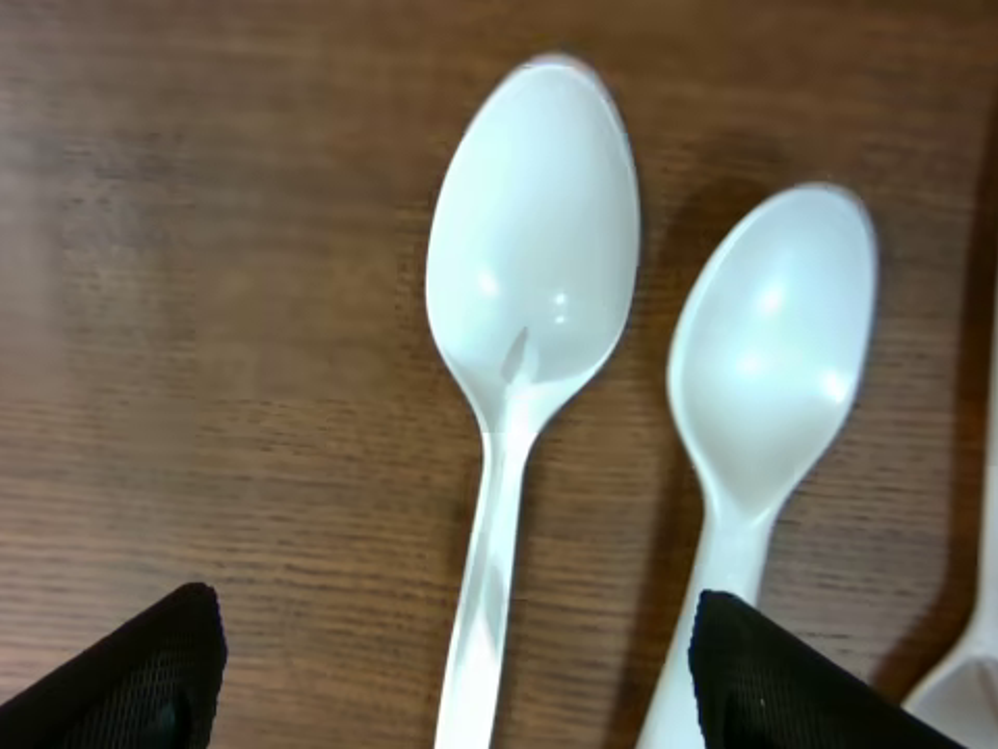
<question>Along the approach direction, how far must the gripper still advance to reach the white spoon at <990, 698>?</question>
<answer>24 mm</answer>
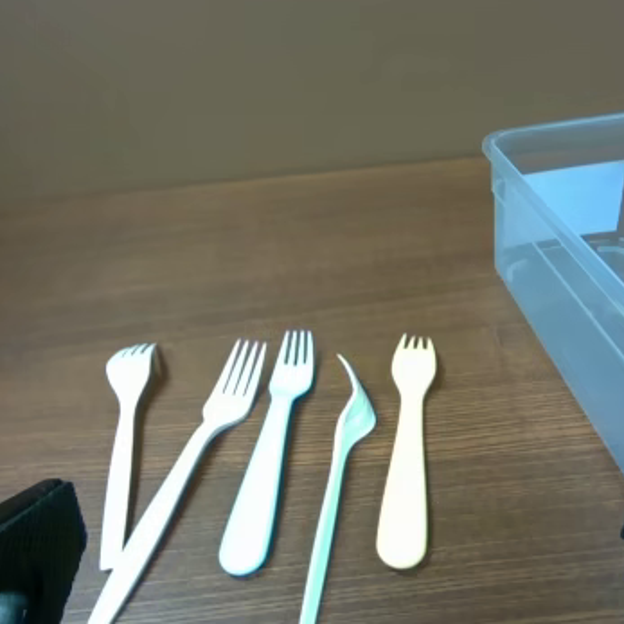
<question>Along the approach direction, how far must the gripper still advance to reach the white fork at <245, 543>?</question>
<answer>120 mm</answer>
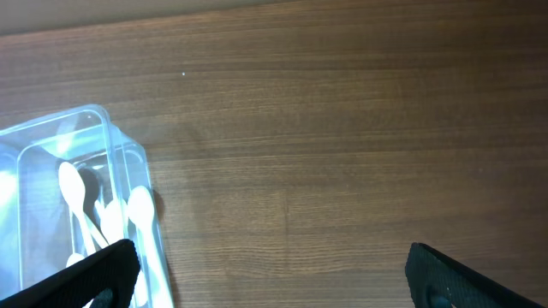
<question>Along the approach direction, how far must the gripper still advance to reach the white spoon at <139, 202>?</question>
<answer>217 mm</answer>
